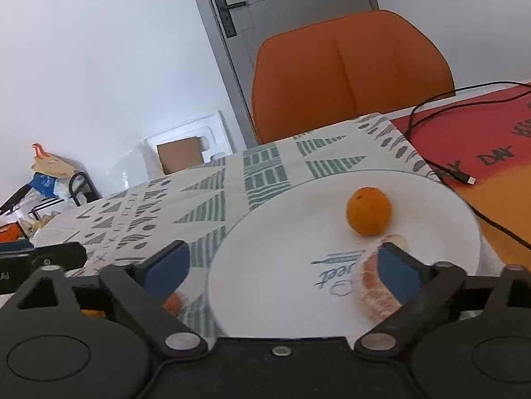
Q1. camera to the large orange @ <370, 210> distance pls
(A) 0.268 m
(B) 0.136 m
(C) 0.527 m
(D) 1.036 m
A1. A

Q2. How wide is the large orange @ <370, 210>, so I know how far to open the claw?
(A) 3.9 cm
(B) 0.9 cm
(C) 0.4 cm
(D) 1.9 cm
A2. A

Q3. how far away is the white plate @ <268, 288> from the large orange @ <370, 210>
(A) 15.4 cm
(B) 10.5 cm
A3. B

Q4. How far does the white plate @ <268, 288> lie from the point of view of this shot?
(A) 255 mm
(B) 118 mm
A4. A

